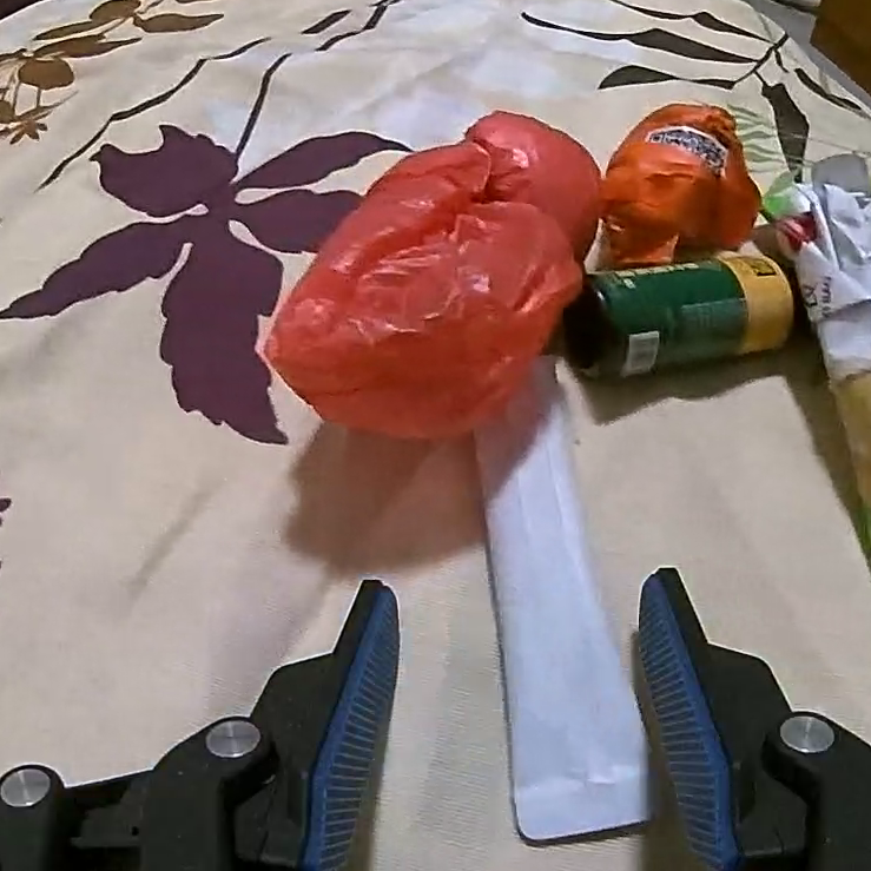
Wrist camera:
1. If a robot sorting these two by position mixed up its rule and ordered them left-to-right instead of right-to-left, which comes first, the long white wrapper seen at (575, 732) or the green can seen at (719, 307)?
The long white wrapper.
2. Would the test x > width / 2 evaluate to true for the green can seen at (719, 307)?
Yes.
